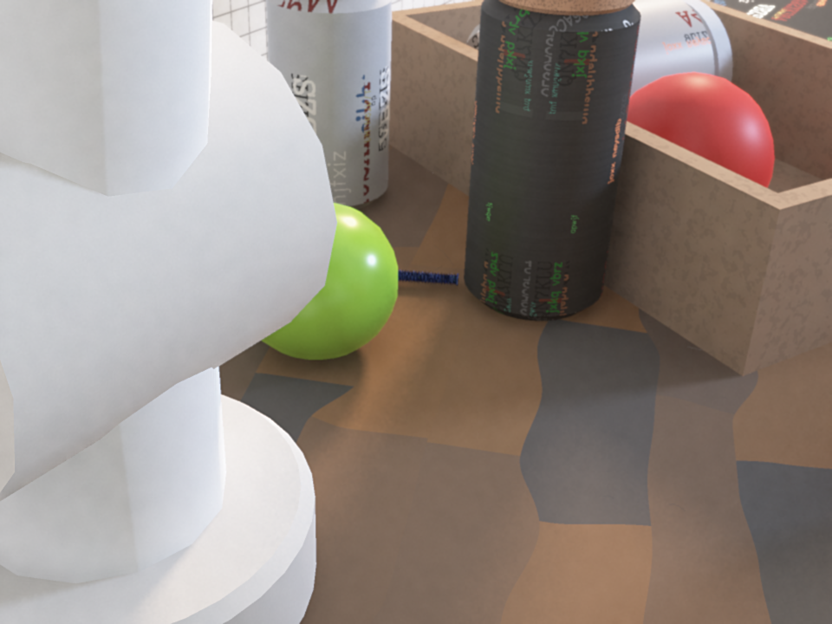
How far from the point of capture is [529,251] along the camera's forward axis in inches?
17.81

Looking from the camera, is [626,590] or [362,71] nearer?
[626,590]

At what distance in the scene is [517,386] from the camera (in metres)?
0.43

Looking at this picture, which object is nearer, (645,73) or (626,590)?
(626,590)

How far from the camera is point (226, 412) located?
13.78 inches

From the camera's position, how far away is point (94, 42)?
212mm

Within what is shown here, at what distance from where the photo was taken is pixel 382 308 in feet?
1.39

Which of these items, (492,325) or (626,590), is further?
(492,325)

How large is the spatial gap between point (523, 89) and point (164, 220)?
216mm

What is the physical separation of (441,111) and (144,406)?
1.180 ft

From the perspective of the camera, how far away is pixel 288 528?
11.97 inches

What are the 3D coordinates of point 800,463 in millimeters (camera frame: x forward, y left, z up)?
(394, -140, -55)

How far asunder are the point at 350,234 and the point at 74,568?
177 mm

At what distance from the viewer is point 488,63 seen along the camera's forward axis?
429 millimetres

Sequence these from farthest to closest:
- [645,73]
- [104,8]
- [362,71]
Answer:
[645,73], [362,71], [104,8]

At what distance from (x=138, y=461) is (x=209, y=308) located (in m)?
0.05

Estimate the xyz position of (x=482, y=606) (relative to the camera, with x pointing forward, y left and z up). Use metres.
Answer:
(0.328, -0.020, -0.089)

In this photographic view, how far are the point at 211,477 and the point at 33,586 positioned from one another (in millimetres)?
53

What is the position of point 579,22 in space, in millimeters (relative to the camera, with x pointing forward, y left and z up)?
(406, -61, 109)

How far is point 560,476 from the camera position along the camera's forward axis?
1.257 ft

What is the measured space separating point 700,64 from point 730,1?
16.43 inches

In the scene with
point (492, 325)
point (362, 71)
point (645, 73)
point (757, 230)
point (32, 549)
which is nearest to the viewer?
point (32, 549)

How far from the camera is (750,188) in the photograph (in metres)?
0.42
